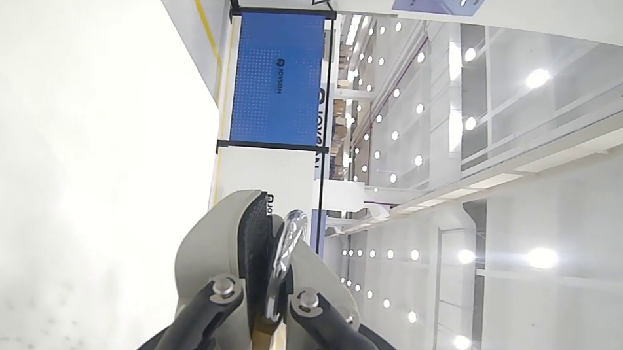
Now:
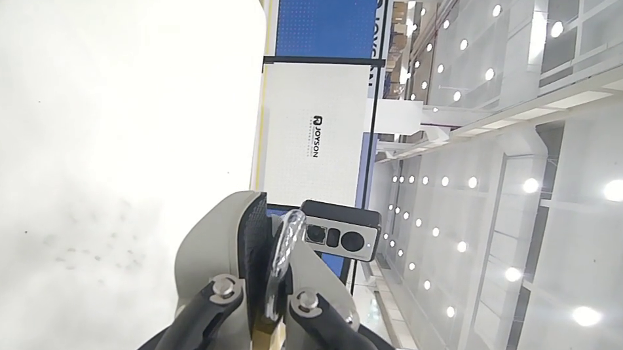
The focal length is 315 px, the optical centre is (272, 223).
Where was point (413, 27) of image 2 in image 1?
[352, 120]
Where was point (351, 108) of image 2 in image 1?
[300, 187]
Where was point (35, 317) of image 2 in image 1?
out of view
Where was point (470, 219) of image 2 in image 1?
[416, 289]
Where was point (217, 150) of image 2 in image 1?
[169, 230]
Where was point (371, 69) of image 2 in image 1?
[317, 154]
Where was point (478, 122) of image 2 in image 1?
[413, 200]
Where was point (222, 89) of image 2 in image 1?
[176, 174]
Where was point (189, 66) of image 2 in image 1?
[145, 155]
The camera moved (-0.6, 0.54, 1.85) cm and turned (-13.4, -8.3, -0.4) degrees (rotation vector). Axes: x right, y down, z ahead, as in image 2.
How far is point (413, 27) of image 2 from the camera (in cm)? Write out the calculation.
Same point in image 1: (352, 120)
Lens distortion: too large to triangulate
Estimated depth ~ 652.4 cm
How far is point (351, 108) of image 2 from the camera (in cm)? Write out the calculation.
Same point in image 1: (300, 187)
Lens distortion: small
With the camera's turn undone = (300, 187) rotated by (13.4, 8.3, 0.4) degrees = (351, 107)
Parallax in y = 107 - 108 = -1 px, too small to triangulate
Estimated depth ~ 291.4 cm
